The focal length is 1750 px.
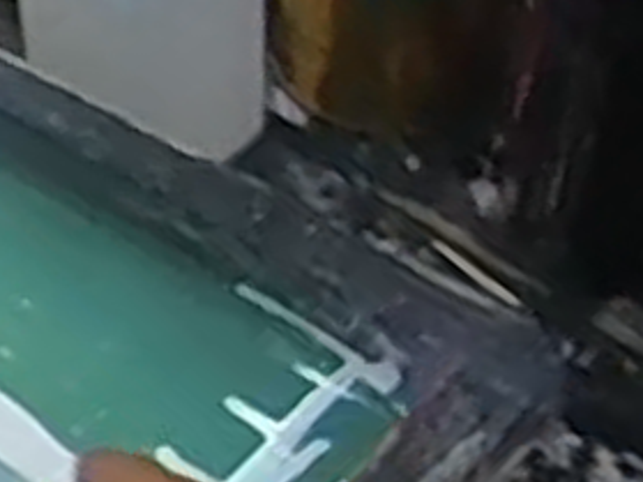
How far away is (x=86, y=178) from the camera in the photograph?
71.5 cm

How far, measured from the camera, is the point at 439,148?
801 mm

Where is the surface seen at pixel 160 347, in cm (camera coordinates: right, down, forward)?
(-6.2, 4.0, 67.2)

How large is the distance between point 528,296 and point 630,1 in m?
0.153

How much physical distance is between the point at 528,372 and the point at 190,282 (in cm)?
14.5

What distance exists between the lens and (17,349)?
2.223ft

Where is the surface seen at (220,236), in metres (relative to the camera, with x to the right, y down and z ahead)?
(-0.040, -0.002, 0.687)

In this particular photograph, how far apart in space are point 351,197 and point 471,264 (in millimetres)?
63

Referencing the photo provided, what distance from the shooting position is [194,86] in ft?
2.460

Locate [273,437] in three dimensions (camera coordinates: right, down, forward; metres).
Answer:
(-0.018, 0.072, 0.647)

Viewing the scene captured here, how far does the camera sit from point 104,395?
0.661 meters

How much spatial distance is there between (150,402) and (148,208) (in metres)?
0.084

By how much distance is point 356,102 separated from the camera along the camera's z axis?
31.12 inches

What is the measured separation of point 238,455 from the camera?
648 millimetres

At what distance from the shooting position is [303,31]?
77.0 centimetres

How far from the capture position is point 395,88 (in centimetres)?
78.0

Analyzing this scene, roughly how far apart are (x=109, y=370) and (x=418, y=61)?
0.204 m
